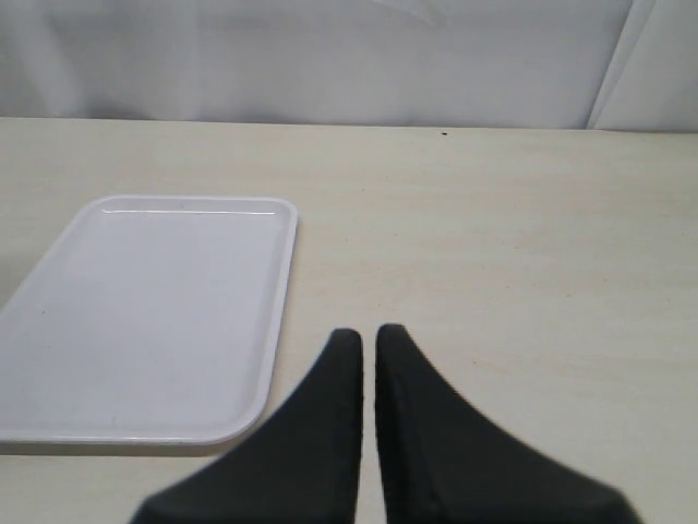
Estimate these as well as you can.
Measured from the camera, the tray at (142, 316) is 40.9 centimetres away.
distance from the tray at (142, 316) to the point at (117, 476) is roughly 13.1 centimetres
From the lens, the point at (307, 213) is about 53.5 centimetres away.
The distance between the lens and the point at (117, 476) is 30.6 centimetres.
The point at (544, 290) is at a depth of 44.2 centimetres.
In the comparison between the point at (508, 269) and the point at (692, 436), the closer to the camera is the point at (692, 436).
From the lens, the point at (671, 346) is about 39.5 centimetres away.
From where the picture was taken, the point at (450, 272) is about 46.0 centimetres away.
